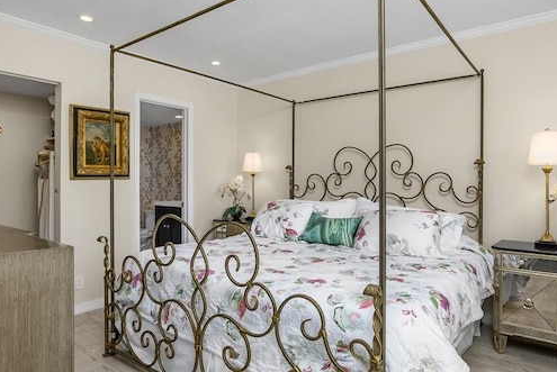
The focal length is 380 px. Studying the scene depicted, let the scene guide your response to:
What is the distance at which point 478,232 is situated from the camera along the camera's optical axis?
3.13 meters

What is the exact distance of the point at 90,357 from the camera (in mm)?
2613

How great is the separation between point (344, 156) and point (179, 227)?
234 centimetres

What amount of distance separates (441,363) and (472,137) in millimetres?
2202

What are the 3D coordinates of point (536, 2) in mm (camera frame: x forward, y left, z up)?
(2669, -1826, 1300)

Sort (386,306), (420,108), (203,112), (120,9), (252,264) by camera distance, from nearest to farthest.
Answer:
(386,306), (252,264), (120,9), (420,108), (203,112)

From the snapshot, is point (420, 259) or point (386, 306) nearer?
point (386, 306)

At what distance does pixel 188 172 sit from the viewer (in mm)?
4399

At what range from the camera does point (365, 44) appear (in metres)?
3.48

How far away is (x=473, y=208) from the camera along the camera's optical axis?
3206 mm

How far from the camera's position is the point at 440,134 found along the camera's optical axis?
3361 millimetres

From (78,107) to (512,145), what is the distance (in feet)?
12.1

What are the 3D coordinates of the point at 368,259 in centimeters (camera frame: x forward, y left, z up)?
(253, -60, -48)

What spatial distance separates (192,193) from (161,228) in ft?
4.01

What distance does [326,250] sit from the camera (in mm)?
2841

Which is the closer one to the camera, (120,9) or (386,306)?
(386,306)

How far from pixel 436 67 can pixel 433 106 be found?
0.34 metres

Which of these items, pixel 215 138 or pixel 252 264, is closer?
pixel 252 264

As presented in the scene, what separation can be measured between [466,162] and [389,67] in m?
1.14

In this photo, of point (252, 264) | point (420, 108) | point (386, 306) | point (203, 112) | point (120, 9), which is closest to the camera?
point (386, 306)

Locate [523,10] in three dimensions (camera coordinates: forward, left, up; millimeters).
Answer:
(2792, -1817, 1301)

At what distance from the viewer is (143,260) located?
2.55 m

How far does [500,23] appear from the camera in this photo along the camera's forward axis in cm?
300
